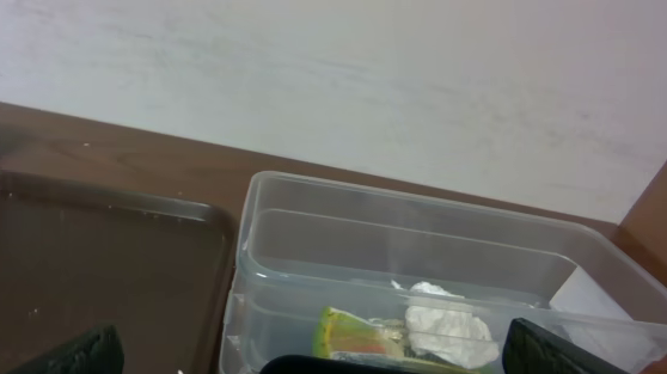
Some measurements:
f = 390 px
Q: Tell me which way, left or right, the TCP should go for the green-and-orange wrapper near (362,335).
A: right
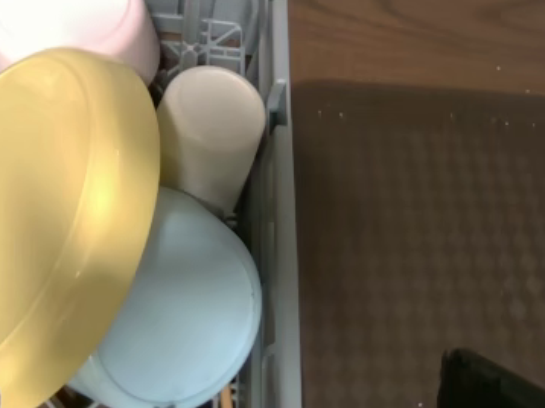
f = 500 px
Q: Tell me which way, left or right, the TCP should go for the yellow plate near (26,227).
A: left
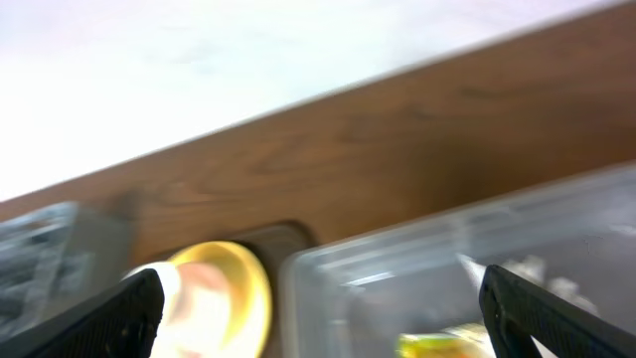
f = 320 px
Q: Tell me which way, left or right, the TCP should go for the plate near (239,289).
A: left
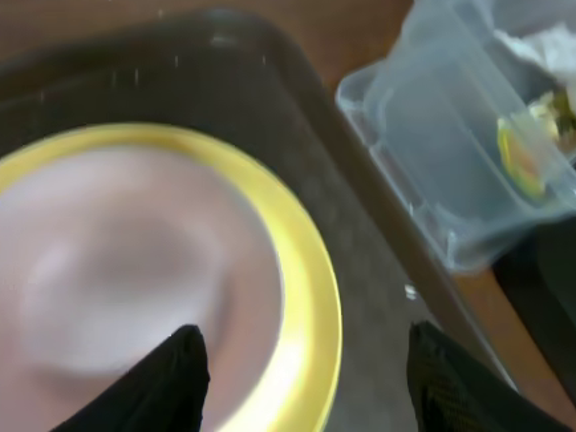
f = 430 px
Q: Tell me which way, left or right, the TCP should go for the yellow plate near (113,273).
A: left
